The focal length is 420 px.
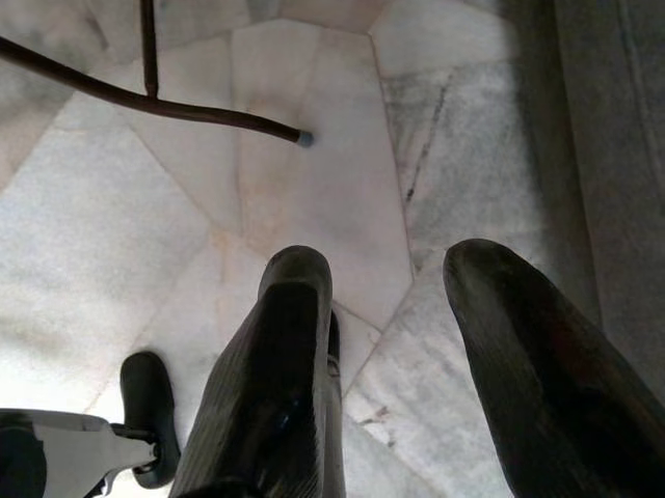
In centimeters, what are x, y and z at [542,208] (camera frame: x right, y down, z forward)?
(32.6, -6.0, 65.4)

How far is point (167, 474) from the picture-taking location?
604 millimetres

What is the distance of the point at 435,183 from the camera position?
0.658 m

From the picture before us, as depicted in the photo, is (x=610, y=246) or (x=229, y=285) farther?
(x=229, y=285)

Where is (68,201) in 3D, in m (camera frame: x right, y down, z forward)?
(-0.416, -0.071, 0.659)

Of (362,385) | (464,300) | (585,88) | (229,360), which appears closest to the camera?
(229,360)

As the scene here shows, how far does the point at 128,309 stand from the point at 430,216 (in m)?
0.486

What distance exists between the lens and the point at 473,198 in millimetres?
656

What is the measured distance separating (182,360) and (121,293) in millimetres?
141

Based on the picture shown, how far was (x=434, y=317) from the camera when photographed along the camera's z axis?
0.639 meters

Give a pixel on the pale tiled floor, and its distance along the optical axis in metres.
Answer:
(157, 218), 0.654 metres

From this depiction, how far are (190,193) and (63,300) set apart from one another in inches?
9.99

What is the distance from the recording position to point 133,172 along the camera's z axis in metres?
0.660

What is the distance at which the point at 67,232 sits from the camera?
0.655 meters

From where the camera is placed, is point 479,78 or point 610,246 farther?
point 479,78

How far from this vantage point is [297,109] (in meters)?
0.670

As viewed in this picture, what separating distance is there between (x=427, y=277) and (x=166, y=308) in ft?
1.313

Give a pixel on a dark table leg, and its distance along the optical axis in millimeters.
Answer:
[157, 102], 539 millimeters

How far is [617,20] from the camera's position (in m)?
0.349
